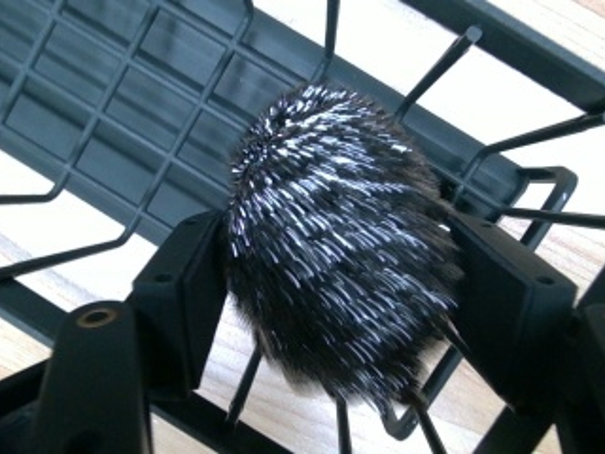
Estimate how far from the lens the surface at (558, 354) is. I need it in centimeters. ~7.1 cm.
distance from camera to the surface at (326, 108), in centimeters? ~8.5 cm.
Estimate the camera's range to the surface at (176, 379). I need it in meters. ~0.074 m.
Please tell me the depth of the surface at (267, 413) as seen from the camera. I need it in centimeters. ~18.2 cm.
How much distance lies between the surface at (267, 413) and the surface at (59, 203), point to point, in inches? ~5.1 in.
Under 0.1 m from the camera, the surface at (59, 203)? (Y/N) N.
